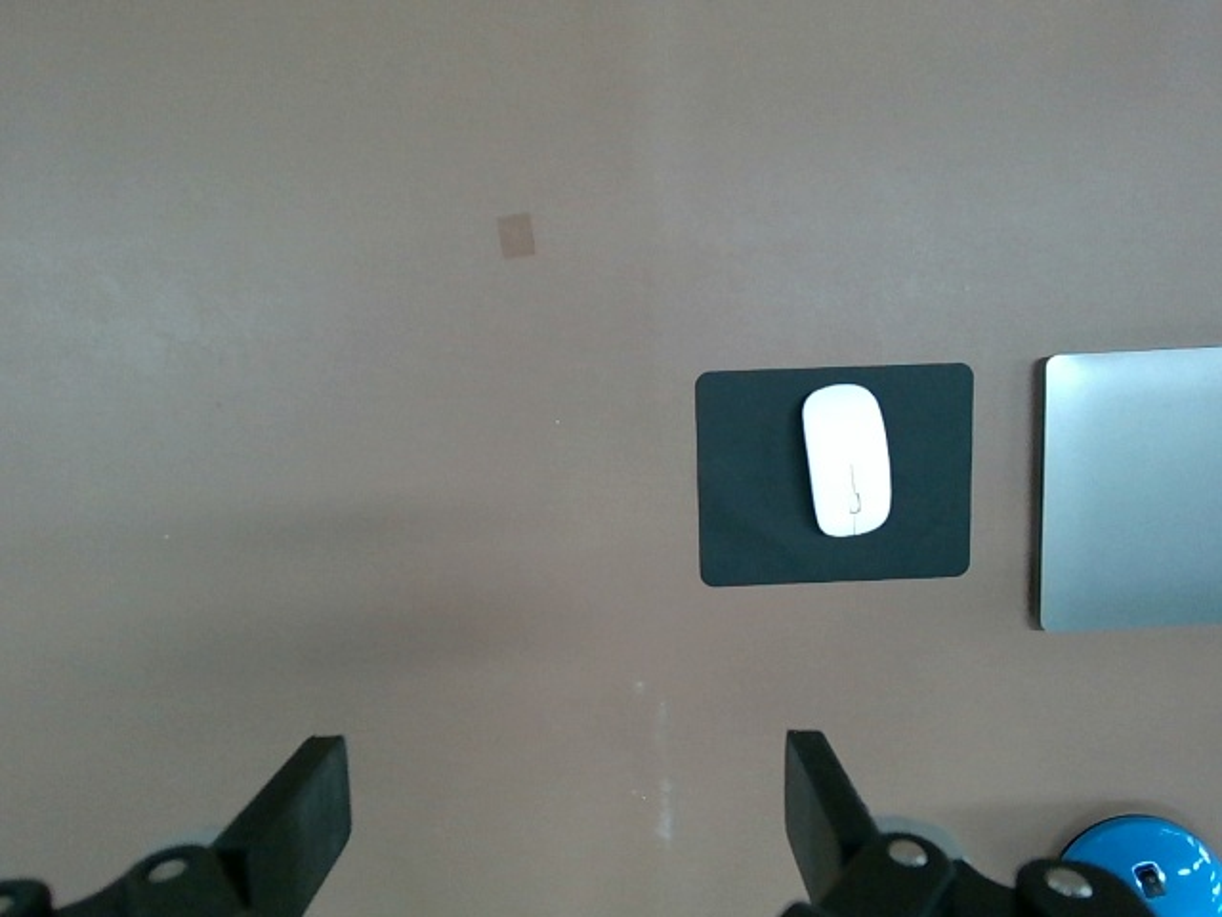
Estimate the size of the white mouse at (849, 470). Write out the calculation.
True size ≈ 11.1 cm
Edge pixels: (838, 384), (858, 534)
Size in the image = √((858 − 838)² + (534 − 384)²) = 151 px
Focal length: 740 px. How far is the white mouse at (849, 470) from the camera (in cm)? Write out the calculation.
Depth = focal length × true size / size in the image = 740 × 11.1 / 151 = 54.4 cm
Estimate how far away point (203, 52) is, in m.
0.51
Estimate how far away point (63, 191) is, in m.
0.52
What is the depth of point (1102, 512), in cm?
56.0
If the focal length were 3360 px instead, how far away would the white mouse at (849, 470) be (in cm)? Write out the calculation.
Depth = focal length × true size / size in the image = 3360 × 11.1 / 151 = 247.0 cm
